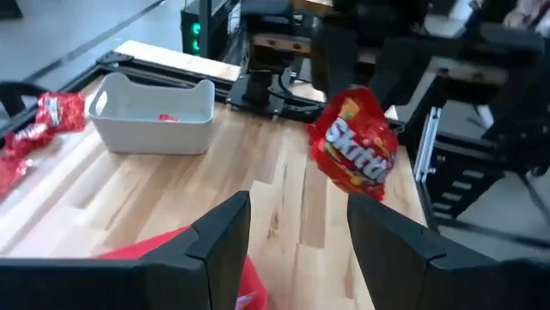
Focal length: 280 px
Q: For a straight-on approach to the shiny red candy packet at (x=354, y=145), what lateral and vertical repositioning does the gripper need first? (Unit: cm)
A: right: 2.9 centimetres, then up: 1.3 centimetres
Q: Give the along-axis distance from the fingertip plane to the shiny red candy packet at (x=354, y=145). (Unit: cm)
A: around 3.8 centimetres
